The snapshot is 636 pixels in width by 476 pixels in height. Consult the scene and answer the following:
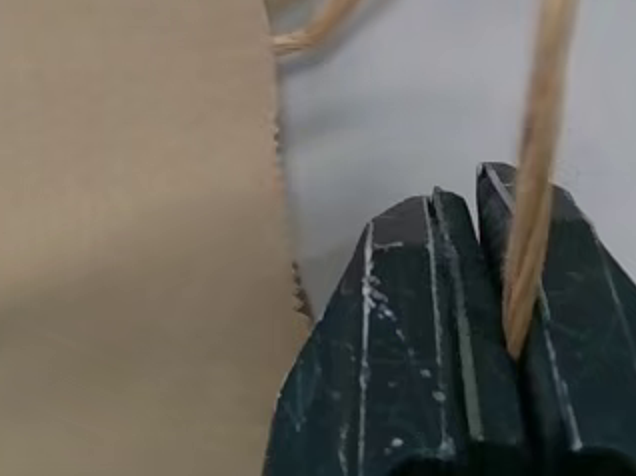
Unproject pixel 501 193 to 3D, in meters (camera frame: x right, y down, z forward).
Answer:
(0.018, -0.004, 0.077)

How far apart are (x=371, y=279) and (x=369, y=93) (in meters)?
0.063

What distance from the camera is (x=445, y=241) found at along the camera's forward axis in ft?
0.252

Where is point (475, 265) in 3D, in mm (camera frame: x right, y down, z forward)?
(15, 2, 74)

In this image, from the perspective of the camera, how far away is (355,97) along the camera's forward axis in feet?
0.422

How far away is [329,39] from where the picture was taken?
0.440 ft

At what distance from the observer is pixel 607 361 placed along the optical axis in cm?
6.1

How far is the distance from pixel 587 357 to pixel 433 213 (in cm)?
2.7

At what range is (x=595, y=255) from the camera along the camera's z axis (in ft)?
0.230

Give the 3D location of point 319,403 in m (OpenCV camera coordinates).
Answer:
(0.000, 0.013, 0.064)

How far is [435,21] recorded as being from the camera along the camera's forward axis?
0.427ft

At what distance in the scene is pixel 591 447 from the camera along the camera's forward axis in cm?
5.6

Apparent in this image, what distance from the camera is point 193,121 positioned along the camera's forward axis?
12.4cm

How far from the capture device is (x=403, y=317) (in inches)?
2.67
